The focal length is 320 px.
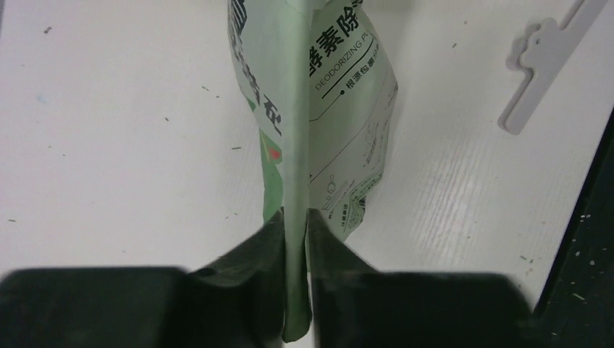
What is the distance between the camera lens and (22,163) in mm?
412

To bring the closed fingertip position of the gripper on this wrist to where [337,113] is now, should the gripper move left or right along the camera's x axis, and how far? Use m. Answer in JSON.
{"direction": "right", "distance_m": 0.019}

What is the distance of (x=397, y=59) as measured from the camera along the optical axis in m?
0.32

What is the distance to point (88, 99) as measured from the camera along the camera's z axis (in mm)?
387

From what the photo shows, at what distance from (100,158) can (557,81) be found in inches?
20.11

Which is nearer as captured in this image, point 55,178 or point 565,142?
point 565,142

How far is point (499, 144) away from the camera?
0.31 metres

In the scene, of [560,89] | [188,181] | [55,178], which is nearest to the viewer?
[560,89]

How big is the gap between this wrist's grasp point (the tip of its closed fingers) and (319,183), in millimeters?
43

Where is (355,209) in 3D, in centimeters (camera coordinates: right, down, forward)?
(3.6, 2.6, 25.8)

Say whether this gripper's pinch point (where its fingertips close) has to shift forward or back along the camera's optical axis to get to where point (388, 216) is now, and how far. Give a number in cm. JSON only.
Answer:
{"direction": "forward", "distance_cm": 18.2}

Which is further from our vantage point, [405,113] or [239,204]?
[239,204]

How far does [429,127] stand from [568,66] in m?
0.14

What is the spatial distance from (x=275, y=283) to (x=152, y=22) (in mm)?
385

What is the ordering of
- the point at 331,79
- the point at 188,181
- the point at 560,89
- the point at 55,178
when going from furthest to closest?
1. the point at 55,178
2. the point at 188,181
3. the point at 560,89
4. the point at 331,79

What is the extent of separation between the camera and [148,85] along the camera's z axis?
37.1 centimetres

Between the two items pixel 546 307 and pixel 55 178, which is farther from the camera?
pixel 55 178

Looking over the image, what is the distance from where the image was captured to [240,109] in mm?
352

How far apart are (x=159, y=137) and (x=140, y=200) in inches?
3.24

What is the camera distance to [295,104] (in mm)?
120

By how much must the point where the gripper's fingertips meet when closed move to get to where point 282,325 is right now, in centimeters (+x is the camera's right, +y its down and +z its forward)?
(-0.6, 3.9, -3.2)

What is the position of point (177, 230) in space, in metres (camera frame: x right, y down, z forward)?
(-0.161, 0.063, 0.377)

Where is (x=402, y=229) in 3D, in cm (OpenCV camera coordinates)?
(9.6, 5.4, 33.0)

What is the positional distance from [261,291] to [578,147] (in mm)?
351

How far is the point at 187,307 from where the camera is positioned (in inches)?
1.56

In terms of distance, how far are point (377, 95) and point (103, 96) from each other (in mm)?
357

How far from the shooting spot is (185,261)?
1.242 feet
